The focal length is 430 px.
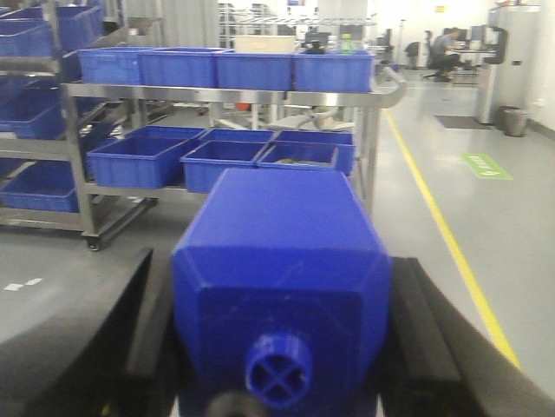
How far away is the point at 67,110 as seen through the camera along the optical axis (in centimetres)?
202.2

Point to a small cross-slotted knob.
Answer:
[279, 376]

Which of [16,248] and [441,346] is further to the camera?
[16,248]

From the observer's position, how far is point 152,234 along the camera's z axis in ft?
7.946

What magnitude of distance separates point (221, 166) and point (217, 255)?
1.886 meters

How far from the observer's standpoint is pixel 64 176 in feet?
7.688

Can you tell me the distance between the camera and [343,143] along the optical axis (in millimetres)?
2290

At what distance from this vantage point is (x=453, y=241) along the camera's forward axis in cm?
225.8

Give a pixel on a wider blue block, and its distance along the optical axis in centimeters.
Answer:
(283,251), 8.1 centimeters

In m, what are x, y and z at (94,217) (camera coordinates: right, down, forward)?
(-0.892, 0.147, 2.233)

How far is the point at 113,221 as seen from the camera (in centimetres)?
241.5

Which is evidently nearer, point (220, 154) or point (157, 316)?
point (157, 316)

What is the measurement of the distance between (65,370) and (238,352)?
31mm

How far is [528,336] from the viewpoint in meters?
1.571

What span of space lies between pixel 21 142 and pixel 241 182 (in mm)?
2352

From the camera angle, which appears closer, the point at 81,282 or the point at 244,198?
the point at 244,198

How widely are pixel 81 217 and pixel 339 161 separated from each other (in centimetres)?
136.0

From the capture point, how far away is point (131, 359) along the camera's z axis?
0.077m

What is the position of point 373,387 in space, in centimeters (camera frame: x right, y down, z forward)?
(2.1, 4.0, 8.6)
